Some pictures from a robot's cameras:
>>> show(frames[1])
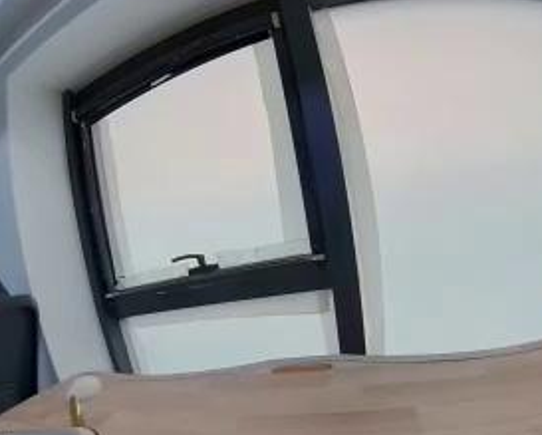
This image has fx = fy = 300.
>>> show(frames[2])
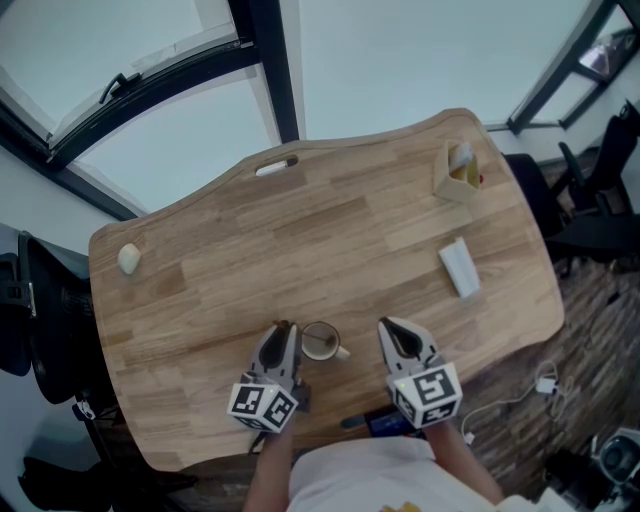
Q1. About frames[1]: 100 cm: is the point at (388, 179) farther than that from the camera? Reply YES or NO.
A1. NO

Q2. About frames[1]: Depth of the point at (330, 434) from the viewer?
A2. 28.4 cm

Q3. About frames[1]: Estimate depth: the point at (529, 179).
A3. 73.4 cm

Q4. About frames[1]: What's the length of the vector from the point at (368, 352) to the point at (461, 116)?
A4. 72.7 cm

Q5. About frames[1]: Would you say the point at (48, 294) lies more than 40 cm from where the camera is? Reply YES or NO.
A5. YES

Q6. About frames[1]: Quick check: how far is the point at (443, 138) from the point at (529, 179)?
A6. 27.6 cm

